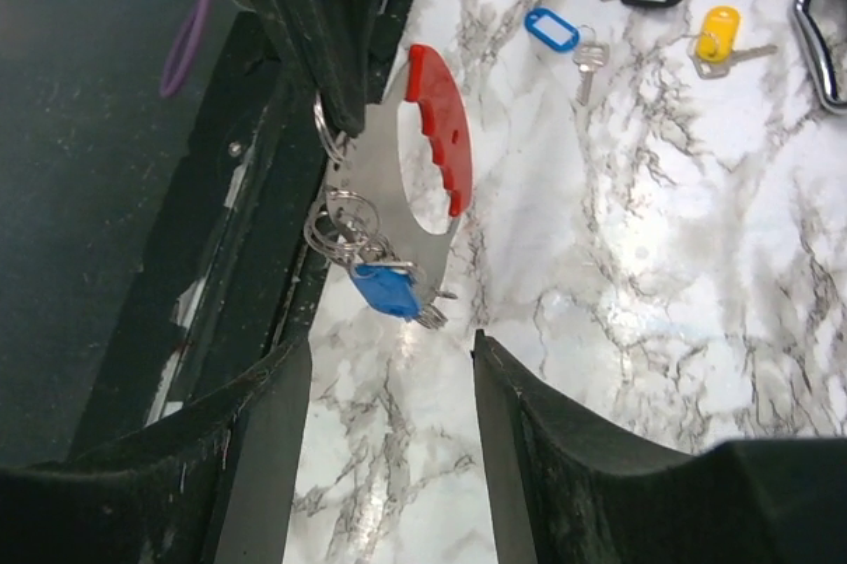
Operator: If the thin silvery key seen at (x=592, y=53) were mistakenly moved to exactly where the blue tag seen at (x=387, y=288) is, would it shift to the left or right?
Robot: left
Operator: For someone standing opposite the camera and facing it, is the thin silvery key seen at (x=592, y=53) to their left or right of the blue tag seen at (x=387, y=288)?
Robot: left
